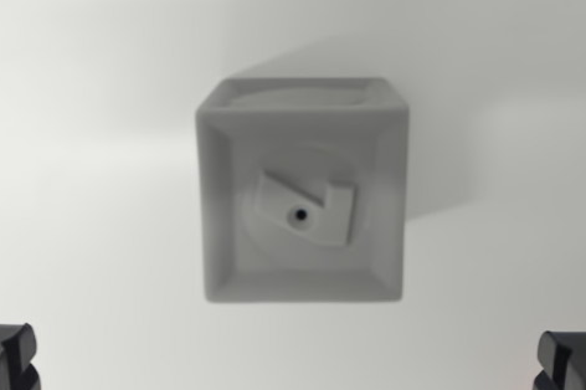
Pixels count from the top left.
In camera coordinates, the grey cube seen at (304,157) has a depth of 16 cm.
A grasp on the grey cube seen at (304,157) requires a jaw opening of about 5 cm.
